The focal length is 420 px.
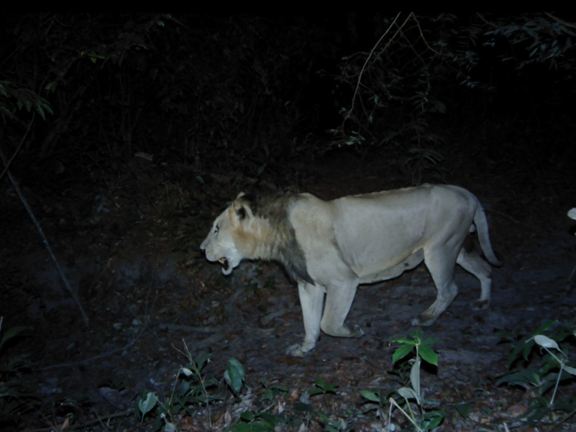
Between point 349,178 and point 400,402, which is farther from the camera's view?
point 349,178

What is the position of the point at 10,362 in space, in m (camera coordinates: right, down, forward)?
(-2.51, 1.33, 3.78)

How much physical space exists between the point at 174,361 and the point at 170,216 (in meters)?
3.00

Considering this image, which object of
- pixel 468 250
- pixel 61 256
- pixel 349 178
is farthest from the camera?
pixel 349 178

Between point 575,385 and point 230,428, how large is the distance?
2697 mm

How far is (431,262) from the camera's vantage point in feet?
15.7

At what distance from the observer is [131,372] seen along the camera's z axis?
16.8 ft

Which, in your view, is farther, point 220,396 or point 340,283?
point 340,283

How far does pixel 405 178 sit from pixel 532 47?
480cm

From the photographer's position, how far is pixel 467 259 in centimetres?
519

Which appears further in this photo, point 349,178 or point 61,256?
point 349,178

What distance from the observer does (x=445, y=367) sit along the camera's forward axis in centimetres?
387

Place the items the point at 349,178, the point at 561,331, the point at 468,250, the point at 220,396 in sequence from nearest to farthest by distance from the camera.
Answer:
1. the point at 561,331
2. the point at 220,396
3. the point at 468,250
4. the point at 349,178

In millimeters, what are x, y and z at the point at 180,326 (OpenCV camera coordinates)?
(-1535, 1577, 5953)

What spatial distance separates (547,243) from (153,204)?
6.74 m

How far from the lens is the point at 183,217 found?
7.53 meters

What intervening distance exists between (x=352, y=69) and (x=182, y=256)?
4.02m

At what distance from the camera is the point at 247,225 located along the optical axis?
4.75m

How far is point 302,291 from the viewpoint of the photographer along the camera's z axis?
182 inches

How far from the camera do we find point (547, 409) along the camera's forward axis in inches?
104

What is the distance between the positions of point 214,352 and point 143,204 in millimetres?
3621

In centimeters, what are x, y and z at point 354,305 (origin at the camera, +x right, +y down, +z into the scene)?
(92, 124, 577)

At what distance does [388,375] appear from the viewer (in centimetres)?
384
